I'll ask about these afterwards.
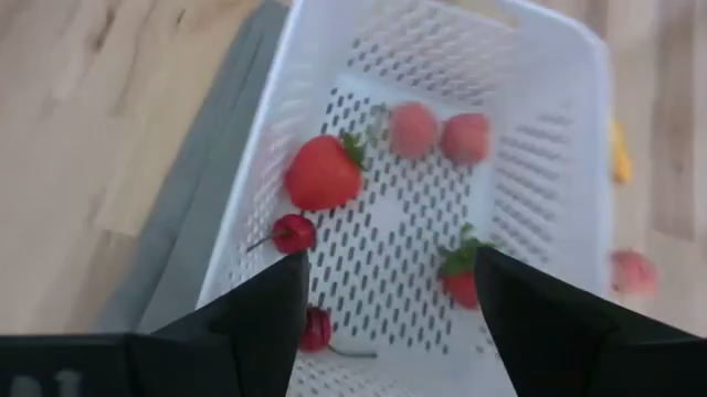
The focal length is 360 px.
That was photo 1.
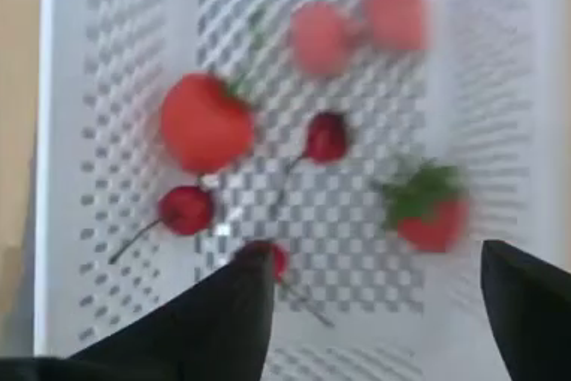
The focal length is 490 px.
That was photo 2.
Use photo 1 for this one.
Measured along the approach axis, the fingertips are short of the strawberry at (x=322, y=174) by 8 cm.
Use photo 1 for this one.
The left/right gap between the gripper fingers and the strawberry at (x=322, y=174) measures 3 cm left.
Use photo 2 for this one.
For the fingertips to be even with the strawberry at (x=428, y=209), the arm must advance 8 cm.
